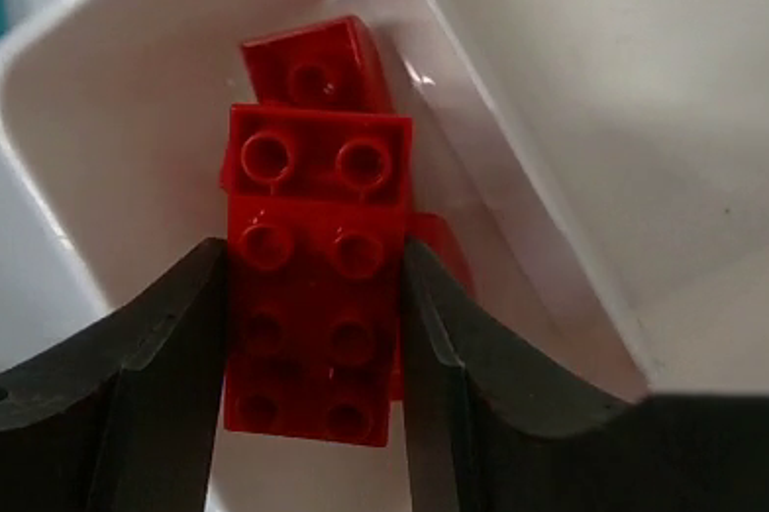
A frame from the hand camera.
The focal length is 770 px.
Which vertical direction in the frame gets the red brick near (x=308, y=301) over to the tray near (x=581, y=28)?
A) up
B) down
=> A)
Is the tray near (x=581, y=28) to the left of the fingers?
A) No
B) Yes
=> A)
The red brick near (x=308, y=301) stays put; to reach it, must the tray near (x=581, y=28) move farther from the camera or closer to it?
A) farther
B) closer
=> B)
